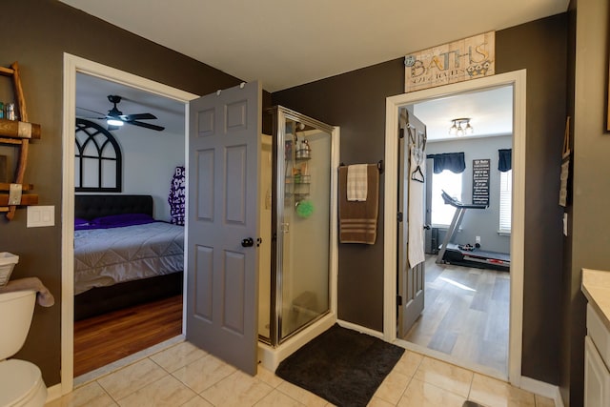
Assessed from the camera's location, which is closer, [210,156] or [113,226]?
[210,156]

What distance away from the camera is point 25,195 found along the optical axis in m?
1.56

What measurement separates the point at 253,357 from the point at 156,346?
3.11 feet

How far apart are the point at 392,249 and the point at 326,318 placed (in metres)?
0.90

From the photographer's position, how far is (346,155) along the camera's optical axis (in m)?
2.69

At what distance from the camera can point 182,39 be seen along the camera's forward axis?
6.98ft

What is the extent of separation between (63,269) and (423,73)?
113 inches

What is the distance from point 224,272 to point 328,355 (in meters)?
1.04

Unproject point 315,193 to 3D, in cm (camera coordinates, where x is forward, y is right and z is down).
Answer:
(269, 10, -9)

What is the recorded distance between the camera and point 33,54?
1.64 m

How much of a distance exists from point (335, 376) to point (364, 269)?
934 mm

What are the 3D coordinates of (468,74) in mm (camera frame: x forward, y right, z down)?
(2068, 1189, -936)

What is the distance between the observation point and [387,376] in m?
2.01

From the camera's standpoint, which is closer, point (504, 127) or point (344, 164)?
point (344, 164)

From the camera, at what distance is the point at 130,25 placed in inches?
76.9

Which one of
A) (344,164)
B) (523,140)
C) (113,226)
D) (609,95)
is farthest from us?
(113,226)

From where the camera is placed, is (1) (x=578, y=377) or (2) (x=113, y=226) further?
(2) (x=113, y=226)

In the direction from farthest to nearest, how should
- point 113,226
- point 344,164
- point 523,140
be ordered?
point 113,226 > point 344,164 > point 523,140

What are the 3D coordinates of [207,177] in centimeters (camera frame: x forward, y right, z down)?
(226, -77, -20)

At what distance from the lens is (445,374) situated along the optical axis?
2041mm

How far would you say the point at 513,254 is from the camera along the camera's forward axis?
76.0 inches

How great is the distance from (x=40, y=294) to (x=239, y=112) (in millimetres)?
1570

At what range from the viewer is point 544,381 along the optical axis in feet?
6.07
